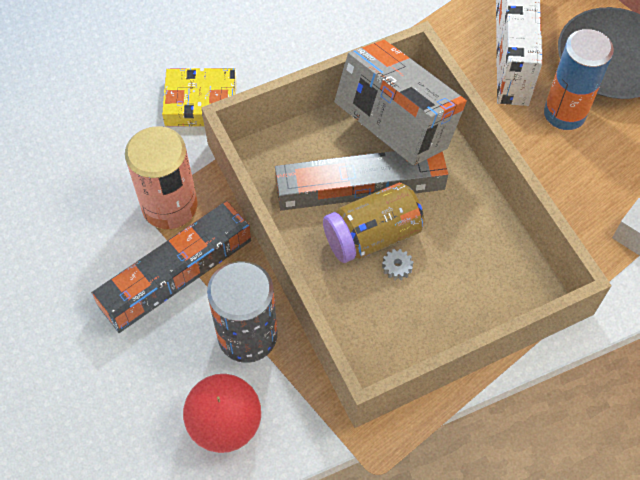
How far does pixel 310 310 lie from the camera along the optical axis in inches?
39.59

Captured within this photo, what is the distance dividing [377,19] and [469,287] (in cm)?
40.7

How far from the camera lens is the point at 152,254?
1077 millimetres

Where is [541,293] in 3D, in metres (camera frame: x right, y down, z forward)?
(0.250, 0.060, 1.095)

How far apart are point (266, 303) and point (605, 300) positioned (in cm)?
39.9

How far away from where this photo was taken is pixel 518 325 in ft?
3.275

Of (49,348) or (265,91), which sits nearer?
(49,348)

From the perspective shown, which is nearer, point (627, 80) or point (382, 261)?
point (382, 261)

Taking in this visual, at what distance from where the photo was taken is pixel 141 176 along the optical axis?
1.035m

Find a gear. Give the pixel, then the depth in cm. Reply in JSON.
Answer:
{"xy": [394, 269], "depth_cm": 109.6}

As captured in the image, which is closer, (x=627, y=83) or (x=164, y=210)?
(x=164, y=210)

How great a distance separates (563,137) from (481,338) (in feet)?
1.106

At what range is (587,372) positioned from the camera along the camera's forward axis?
75.46 inches

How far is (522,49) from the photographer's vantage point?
115.7cm

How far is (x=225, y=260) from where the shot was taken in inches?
44.00

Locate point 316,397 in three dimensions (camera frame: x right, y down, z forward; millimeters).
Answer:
(-4, 168, 1039)

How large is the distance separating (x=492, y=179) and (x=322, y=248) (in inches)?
8.85

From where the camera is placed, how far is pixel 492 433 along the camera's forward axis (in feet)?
6.094
